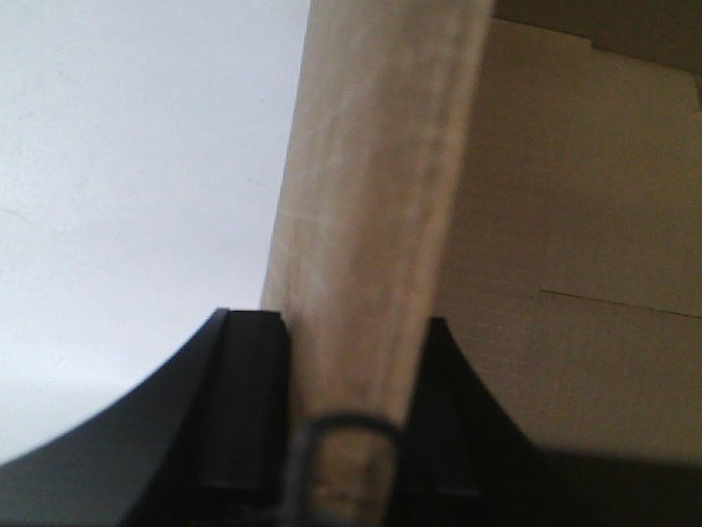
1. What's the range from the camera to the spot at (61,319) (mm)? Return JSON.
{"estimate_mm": 363}
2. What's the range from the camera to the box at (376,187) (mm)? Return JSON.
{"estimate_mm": 70}
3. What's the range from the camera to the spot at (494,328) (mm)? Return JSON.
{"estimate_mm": 347}
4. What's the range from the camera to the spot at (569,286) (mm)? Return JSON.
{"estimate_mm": 355}
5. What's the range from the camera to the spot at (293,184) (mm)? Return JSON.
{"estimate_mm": 204}
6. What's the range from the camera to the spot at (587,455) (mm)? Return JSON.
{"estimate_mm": 358}
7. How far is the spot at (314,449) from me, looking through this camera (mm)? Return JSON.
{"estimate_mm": 75}
